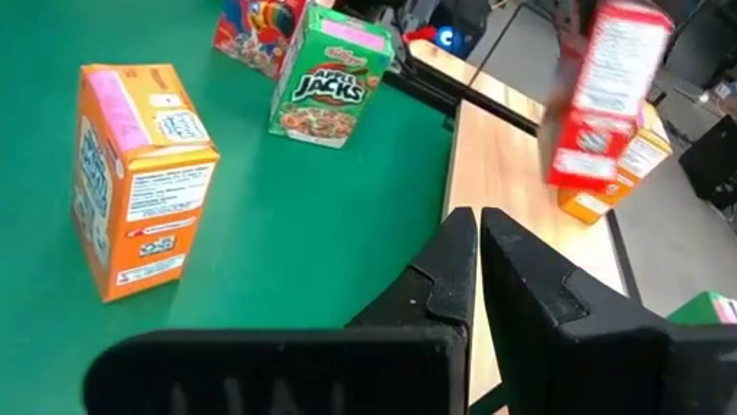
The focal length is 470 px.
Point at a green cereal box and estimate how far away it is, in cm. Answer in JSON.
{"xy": [340, 52], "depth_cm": 38.8}
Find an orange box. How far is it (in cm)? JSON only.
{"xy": [148, 156], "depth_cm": 21.2}
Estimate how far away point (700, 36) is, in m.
4.394
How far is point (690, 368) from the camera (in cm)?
3.5
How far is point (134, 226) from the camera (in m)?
0.235
